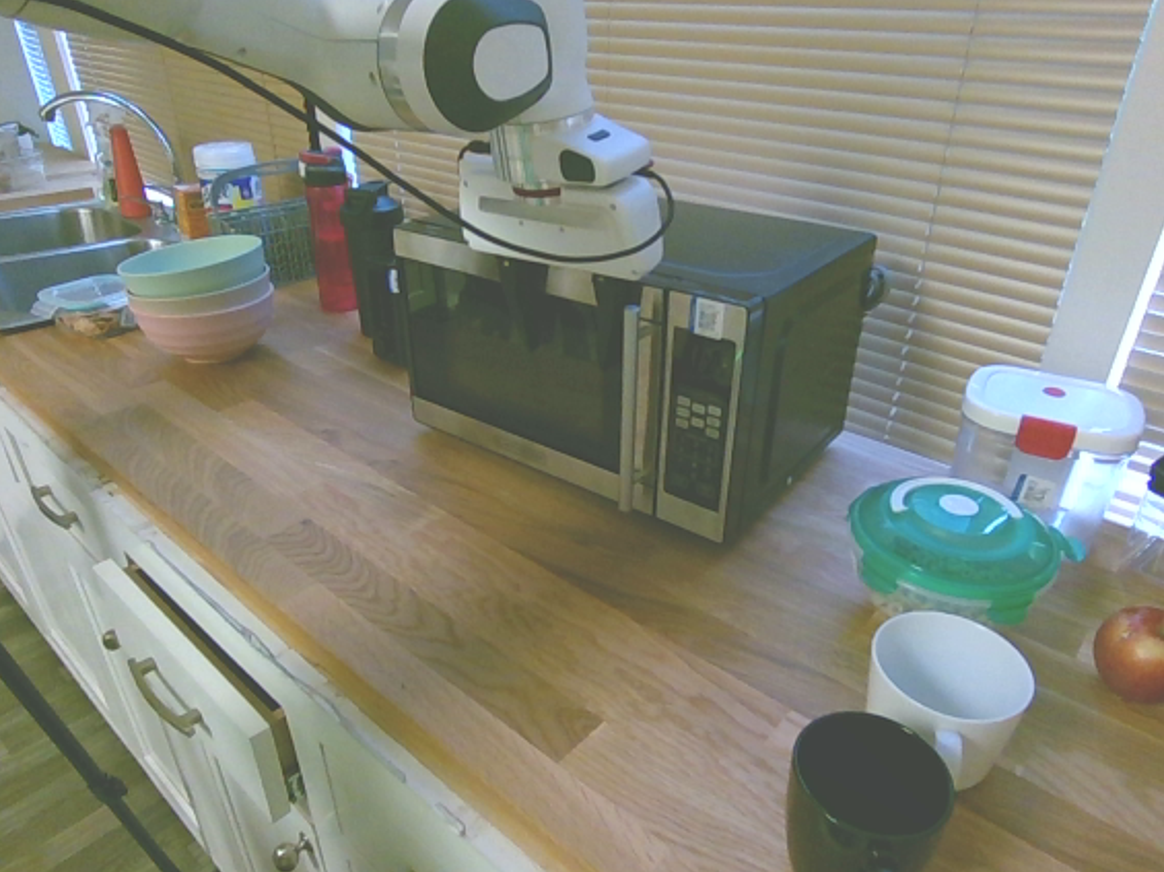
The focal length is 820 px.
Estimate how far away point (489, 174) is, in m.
0.699
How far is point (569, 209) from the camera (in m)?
0.667
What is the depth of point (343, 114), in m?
0.613
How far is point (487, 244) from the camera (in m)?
0.745
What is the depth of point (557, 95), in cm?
60.9
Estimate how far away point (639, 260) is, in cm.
64.6
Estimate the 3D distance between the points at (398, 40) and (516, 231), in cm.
20.8
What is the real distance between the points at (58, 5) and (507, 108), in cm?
26.6
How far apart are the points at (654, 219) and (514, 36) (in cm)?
17.2
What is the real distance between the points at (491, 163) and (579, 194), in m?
0.116
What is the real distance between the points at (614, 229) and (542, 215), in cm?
7.5
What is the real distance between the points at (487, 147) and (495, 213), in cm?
5.4
